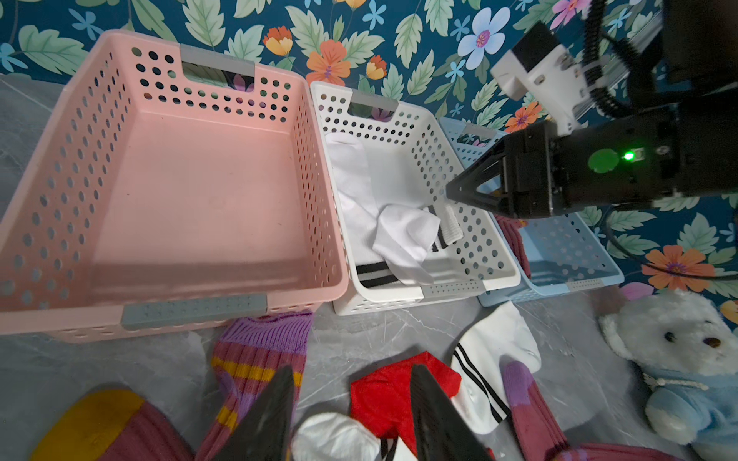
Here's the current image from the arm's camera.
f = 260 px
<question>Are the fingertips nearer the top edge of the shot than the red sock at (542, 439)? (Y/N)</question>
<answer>Y.</answer>
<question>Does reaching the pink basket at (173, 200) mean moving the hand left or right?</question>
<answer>Left.</answer>
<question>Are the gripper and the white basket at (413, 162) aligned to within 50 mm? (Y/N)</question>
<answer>N.</answer>
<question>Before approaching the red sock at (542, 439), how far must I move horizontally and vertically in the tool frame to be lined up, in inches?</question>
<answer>Right: 8.0 in and down: 9.0 in.</answer>
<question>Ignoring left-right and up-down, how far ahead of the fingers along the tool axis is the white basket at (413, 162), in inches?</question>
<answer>Approximately 15.9 in.</answer>
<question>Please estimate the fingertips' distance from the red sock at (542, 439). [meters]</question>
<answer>Approximately 0.318 m.</answer>
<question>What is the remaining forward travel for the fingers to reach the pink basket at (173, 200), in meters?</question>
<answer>Approximately 0.198 m.</answer>
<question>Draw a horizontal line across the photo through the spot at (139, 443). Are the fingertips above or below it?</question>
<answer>Above.</answer>
